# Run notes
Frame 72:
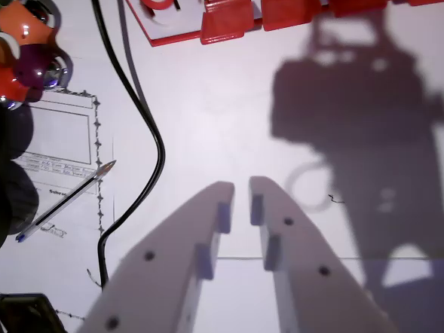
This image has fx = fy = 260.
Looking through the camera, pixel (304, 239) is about 6.9 cm away.
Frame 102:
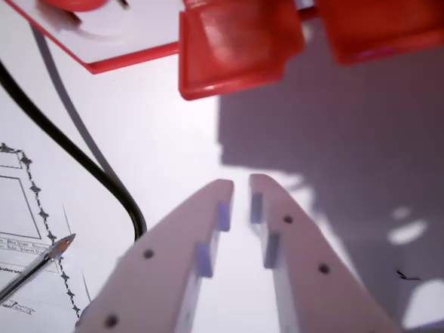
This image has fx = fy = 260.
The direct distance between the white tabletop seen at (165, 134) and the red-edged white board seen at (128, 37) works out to 4.1 cm.
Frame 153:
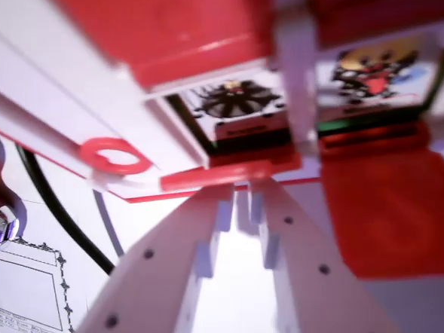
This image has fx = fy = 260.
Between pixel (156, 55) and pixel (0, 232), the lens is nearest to pixel (156, 55).
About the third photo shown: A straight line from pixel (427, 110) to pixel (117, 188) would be 9.2 cm long.
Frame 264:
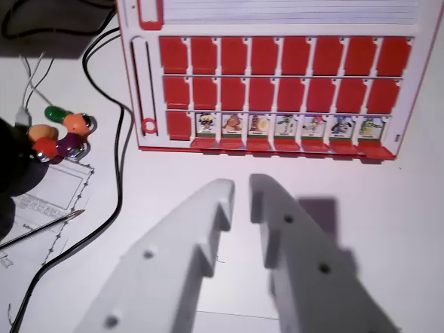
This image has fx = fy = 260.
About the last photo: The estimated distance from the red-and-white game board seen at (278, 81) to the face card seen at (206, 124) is 9.3 cm.
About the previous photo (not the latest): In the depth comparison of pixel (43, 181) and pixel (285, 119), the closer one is pixel (285, 119).
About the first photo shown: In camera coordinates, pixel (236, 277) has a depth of 23.1 cm.
